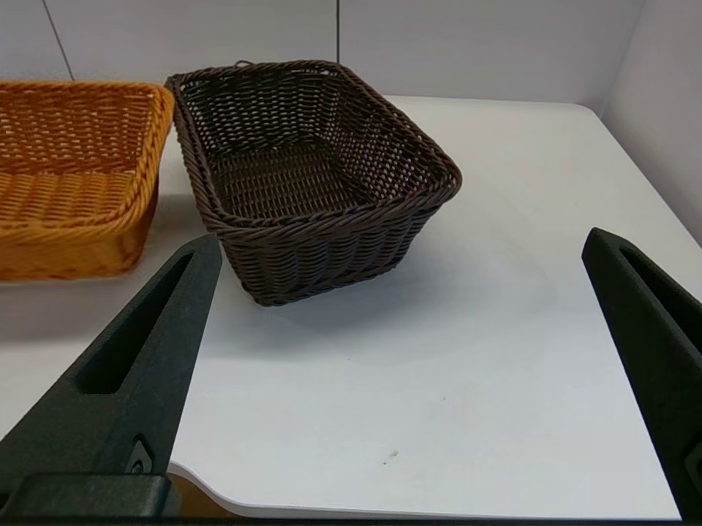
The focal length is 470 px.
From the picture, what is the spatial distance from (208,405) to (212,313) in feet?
0.278

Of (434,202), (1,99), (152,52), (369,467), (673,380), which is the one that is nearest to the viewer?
(673,380)

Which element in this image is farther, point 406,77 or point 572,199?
point 406,77

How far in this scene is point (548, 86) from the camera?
2.353 ft

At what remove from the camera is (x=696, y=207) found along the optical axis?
0.529 m

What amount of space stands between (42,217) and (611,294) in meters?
0.506

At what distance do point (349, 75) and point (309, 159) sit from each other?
0.343 feet

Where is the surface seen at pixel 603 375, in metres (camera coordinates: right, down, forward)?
(0.178, 0.079, 0.327)

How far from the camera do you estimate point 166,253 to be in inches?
16.83

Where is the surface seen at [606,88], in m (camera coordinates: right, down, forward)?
(0.393, -0.269, 0.717)

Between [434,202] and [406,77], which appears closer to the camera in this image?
[434,202]

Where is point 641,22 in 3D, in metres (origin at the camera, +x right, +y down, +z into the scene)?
(0.405, -0.336, 0.648)

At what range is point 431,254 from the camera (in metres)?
0.431

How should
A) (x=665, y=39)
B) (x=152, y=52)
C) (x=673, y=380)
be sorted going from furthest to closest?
(x=152, y=52), (x=665, y=39), (x=673, y=380)

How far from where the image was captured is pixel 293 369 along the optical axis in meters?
0.329

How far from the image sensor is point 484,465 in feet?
0.903

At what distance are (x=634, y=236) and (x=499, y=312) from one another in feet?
0.633

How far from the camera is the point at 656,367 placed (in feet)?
0.296

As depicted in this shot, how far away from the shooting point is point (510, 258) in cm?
42.9

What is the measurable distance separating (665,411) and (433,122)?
0.622 meters

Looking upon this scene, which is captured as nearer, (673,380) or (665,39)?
(673,380)

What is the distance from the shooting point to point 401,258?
40.3cm

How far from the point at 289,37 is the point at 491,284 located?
1.633 ft
